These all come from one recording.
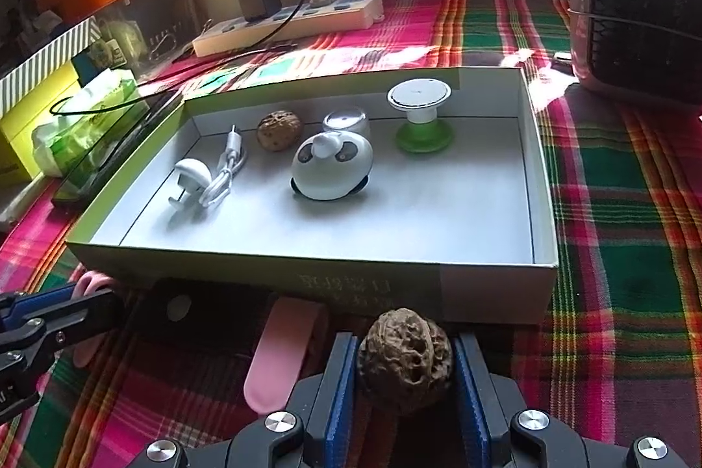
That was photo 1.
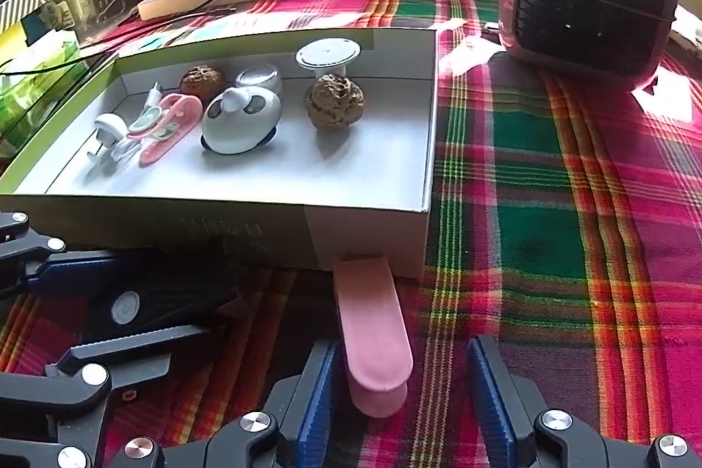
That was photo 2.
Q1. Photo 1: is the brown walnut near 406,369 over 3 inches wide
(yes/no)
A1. no

